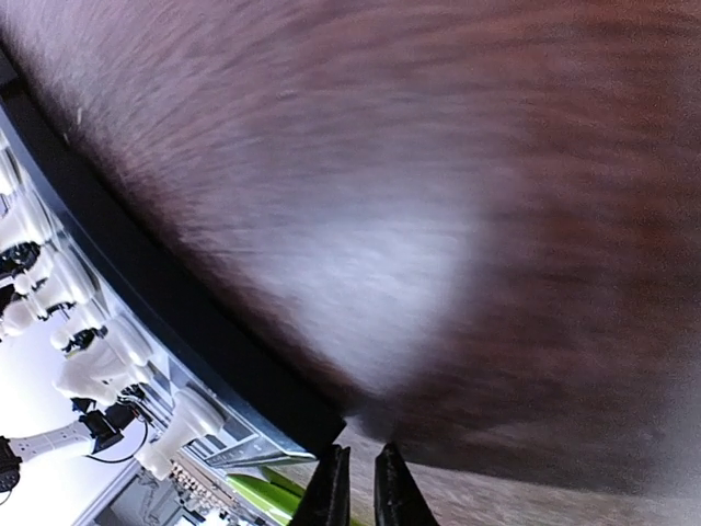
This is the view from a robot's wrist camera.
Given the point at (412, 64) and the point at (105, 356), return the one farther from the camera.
The point at (105, 356) is more distant.
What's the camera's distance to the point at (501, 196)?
3.9 cm.
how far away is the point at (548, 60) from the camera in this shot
2.8 cm or so.
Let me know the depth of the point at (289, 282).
It's 7.0 cm away.
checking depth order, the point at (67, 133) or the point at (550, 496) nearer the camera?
Looks like the point at (550, 496).
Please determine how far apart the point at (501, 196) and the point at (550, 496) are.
It's about 7.9 cm.
